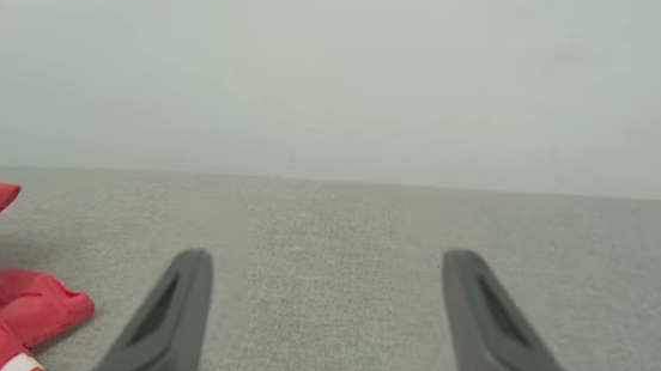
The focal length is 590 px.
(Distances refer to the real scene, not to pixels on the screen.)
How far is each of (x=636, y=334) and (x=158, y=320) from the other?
0.932 feet

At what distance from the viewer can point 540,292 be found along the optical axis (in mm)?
327

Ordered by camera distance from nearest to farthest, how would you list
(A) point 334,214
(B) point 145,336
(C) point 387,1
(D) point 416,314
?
(B) point 145,336 → (D) point 416,314 → (A) point 334,214 → (C) point 387,1

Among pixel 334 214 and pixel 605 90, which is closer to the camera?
pixel 334 214

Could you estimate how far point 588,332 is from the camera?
297 millimetres

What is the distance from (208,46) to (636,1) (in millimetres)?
405

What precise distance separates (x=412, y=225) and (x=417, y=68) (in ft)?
0.79

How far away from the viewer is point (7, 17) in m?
0.63

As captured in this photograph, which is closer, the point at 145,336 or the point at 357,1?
the point at 145,336

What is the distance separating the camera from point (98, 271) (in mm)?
344

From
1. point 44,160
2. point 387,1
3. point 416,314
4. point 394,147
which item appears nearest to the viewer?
point 416,314

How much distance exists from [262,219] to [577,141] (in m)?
0.36

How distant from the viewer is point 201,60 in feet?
2.03

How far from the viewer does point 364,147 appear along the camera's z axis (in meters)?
0.63

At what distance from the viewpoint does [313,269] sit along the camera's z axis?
0.34 meters

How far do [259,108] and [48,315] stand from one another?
15.06 inches

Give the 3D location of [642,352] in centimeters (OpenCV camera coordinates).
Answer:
(15.6, 8.3, 28.5)

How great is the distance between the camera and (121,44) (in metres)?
0.62

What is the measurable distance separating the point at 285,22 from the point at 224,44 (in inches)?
2.70

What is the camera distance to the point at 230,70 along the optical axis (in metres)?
0.62

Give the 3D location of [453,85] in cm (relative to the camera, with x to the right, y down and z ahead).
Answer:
(12.2, -9.9, 59.1)

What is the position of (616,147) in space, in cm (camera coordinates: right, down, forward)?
(28.7, -3.8, 59.3)

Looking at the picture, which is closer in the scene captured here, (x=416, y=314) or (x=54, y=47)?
(x=416, y=314)
